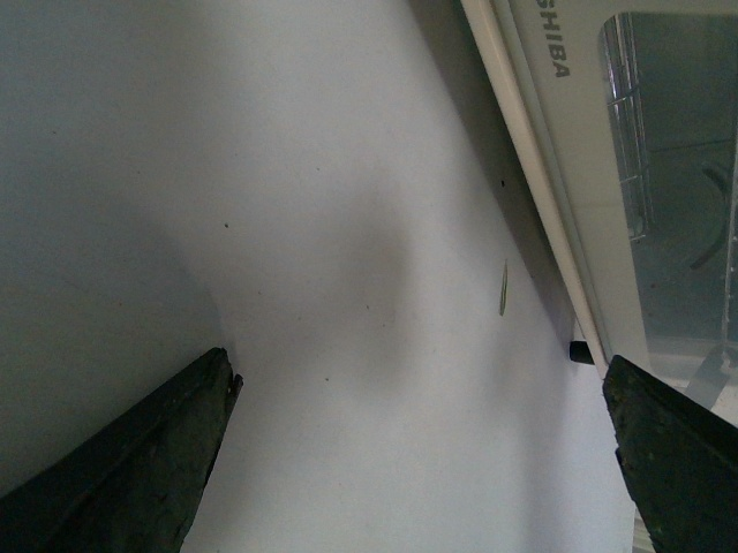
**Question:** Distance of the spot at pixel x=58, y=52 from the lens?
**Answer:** 71 millimeters

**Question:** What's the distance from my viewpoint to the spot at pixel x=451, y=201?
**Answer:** 188 millimeters

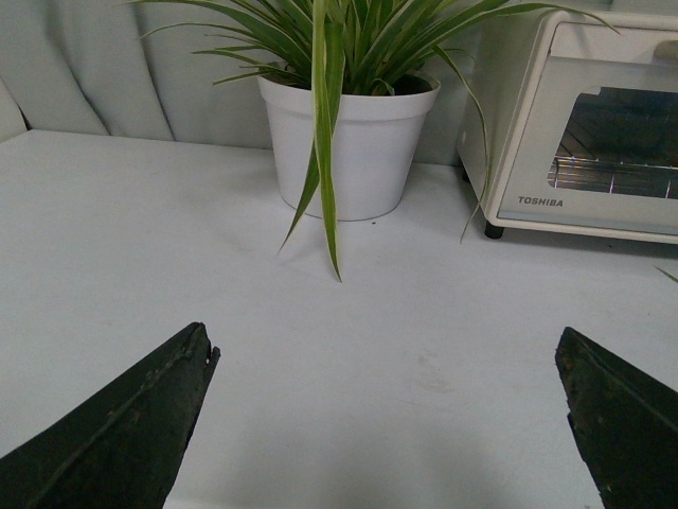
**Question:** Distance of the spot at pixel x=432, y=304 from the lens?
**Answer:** 336 millimeters

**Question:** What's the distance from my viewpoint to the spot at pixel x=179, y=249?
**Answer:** 378 millimeters

